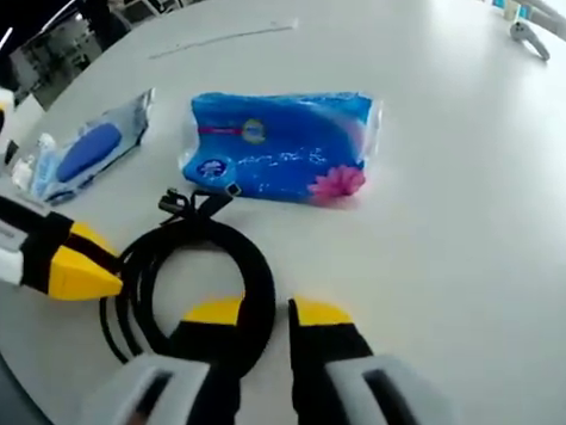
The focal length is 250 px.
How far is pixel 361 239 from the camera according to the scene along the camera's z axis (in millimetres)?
141

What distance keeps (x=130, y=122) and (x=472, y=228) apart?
331mm

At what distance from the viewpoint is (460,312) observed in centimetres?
10.7

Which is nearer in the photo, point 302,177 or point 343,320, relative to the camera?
point 343,320

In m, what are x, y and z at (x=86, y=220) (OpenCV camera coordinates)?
(-0.185, 0.012, 0.184)

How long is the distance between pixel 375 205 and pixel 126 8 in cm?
307.6

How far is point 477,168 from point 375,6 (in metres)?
0.449

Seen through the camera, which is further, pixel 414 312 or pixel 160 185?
pixel 160 185

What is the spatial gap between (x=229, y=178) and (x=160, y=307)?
0.328 ft

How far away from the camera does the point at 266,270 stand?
0.432 ft

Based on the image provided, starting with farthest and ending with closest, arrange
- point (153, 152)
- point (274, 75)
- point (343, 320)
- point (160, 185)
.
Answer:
point (274, 75)
point (153, 152)
point (160, 185)
point (343, 320)

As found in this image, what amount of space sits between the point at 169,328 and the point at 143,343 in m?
0.023

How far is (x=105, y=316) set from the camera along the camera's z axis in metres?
0.133

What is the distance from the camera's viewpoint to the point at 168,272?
14.7cm

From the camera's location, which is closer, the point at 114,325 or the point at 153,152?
the point at 114,325

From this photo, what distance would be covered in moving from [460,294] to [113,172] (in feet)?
0.993

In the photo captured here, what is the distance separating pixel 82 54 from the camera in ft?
8.344

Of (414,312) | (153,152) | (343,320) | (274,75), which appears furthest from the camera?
(274,75)

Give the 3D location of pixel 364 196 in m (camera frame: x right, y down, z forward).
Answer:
(0.052, -0.010, 0.155)

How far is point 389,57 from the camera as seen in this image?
23.9 cm

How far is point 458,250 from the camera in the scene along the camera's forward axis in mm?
125

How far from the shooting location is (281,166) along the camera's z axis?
169 millimetres

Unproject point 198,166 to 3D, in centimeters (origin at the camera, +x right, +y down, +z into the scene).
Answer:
(-6.3, -3.4, 17.8)
